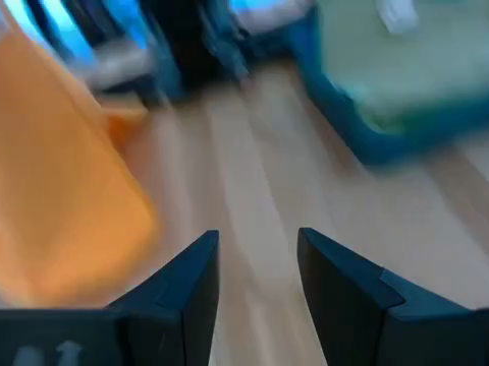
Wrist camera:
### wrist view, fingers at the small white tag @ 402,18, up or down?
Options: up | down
up

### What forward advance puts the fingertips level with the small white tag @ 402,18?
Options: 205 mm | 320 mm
320 mm

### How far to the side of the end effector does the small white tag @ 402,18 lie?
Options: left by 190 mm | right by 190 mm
right by 190 mm

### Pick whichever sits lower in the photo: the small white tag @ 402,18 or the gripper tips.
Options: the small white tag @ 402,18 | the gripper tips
the gripper tips

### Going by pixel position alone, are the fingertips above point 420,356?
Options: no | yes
yes

